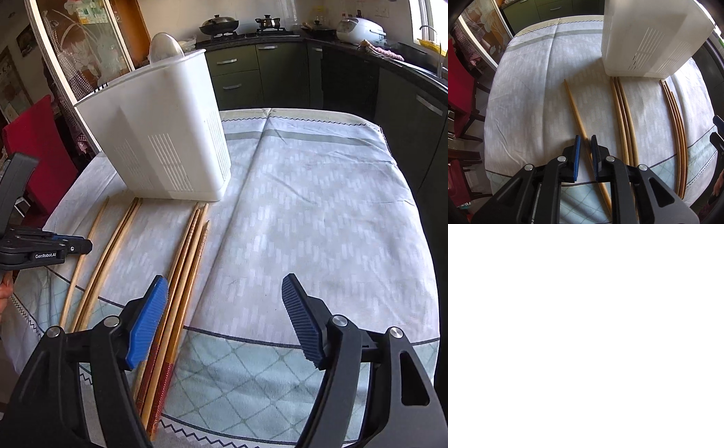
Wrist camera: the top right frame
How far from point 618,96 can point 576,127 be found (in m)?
0.072

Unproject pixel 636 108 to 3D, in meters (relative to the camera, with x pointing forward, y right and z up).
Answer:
(0.139, 0.074, 0.007)

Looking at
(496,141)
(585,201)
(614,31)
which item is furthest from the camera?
(496,141)

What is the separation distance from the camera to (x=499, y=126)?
134 millimetres

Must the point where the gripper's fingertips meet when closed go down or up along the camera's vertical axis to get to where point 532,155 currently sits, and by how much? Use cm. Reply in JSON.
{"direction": "down", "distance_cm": 2.3}

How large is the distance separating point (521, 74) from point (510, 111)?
2.75 inches

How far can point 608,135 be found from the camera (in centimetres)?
13.0

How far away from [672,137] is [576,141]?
0.152 metres

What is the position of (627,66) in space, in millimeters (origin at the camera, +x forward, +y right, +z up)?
(126, 57, 63)

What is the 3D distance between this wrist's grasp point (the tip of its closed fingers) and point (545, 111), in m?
0.066

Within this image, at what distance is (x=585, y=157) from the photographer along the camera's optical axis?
0.404 feet

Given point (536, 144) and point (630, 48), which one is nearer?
point (630, 48)

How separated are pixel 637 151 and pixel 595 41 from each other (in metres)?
0.209

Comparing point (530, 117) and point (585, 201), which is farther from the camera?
point (530, 117)

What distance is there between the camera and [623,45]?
0.292 feet

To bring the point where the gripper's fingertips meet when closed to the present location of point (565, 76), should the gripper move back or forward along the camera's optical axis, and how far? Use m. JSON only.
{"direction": "forward", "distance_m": 0.024}

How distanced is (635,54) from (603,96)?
0.234 feet

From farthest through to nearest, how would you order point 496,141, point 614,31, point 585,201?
1. point 496,141
2. point 585,201
3. point 614,31

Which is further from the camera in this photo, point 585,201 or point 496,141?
point 496,141

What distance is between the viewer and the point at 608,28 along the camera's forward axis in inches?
3.41

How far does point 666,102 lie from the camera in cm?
14.2

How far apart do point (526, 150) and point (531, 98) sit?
0.077 m

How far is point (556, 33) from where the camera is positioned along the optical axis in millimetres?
191

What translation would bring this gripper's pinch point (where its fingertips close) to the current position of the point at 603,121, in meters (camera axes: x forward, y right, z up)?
(0.005, 0.024, 0.023)

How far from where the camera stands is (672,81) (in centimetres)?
15.4

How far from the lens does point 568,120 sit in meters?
0.136

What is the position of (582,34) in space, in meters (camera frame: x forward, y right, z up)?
(0.187, -0.005, 0.173)
